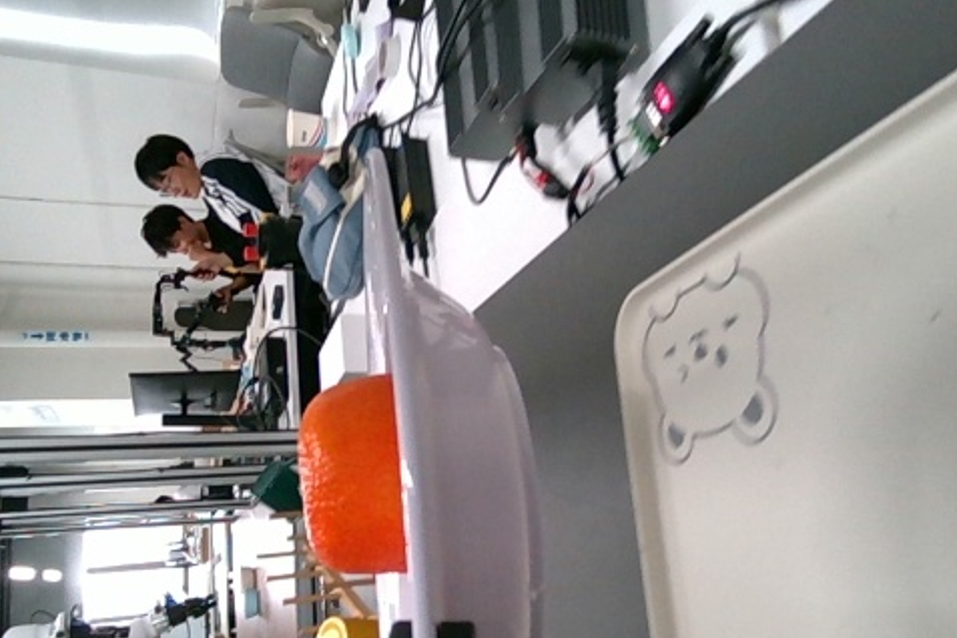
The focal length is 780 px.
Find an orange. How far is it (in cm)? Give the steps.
Position in the image: (352, 492)
Opposite edges: (342, 384), (356, 570)
Apparent size = sqrt((356 - 342)**2 + (570 - 384)**2) = 187 px
Real size ~ 4.7 cm
Depth = focal length * real size / apparent size = 780 * 4.7 / 187 = 19.6 cm
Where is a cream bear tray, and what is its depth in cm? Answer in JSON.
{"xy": [863, 376], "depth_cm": 33.7}
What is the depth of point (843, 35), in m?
0.35
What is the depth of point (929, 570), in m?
0.31
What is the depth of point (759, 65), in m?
0.40
